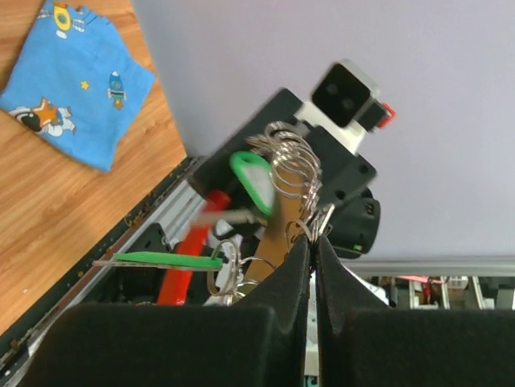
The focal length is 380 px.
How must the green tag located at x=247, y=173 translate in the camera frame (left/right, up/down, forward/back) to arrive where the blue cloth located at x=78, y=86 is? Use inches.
left by 10.4 in, up by 4.6 in and forward by 11.4 in
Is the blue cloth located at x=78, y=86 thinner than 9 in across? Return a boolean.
true
